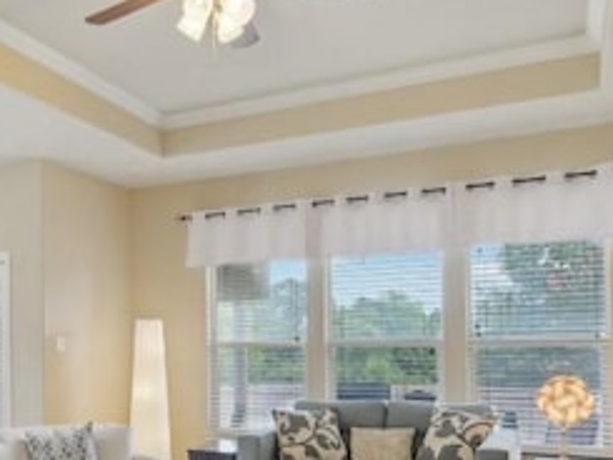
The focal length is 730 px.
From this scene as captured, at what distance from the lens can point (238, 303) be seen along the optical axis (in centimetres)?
591

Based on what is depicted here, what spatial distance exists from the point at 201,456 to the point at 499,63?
306 centimetres

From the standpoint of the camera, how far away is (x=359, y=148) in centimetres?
549

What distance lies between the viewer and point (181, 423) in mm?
5845

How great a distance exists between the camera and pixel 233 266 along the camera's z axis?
5951 mm

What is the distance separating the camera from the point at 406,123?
16.3 ft

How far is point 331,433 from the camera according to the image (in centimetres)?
482

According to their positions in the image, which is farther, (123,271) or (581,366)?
(123,271)

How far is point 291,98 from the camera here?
510 centimetres

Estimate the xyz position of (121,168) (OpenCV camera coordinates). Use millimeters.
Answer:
(-1447, -470, 5663)

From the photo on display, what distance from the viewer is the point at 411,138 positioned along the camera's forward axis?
5324mm

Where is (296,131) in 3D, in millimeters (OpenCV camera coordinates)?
(-97, -640, 5129)

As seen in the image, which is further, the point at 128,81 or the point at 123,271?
the point at 123,271

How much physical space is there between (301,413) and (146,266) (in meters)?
2.05

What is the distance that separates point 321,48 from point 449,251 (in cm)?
177

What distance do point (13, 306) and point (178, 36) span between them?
241cm

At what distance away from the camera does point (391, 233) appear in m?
5.45

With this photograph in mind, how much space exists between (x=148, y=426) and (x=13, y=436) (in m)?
1.58

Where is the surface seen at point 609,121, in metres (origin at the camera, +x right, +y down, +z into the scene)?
(1.85, -0.64, 5.16)

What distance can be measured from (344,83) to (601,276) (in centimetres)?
206

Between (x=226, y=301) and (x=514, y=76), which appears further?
(x=226, y=301)
